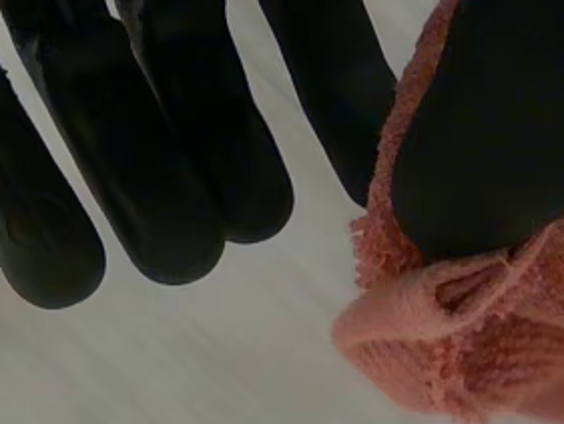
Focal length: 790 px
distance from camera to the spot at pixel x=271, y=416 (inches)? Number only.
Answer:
20.6
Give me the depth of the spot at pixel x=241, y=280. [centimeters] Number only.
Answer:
54.0
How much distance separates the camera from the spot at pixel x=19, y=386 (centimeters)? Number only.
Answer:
50.3
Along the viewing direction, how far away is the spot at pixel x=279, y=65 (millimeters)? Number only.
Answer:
575
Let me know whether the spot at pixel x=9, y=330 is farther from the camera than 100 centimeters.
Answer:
No.
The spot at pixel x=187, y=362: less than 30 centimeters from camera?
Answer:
No.
